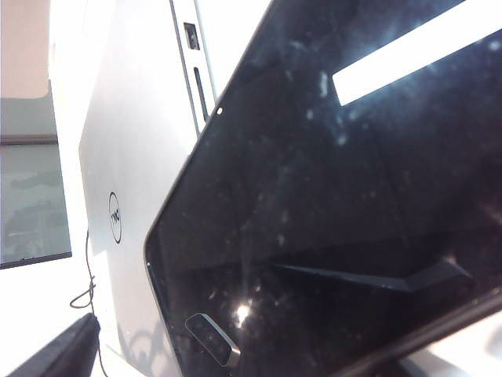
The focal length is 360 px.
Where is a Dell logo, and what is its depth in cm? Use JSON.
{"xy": [114, 211], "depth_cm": 27.9}
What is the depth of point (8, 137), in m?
3.06
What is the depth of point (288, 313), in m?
0.09
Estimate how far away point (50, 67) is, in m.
0.73
